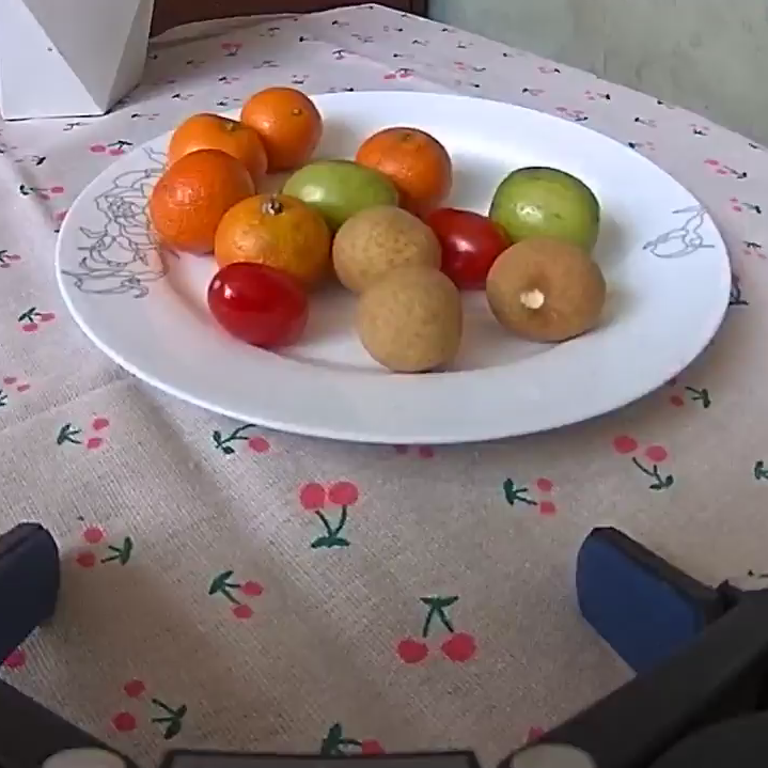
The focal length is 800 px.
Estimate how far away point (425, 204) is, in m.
0.245
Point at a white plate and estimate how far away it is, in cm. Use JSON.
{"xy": [649, 337], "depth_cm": 19.3}
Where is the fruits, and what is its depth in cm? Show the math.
Position in the image: (382, 240)
Opposite edges: (333, 261), (432, 229)
Size in the image = √((432 − 333)² + (261 − 229)²) = 104 px
True size ≈ 2.8 cm
Depth = focal length × true size / size in the image = 800 × 2.8 / 104 = 21.5 cm
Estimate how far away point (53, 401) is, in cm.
19.6
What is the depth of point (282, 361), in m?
0.198
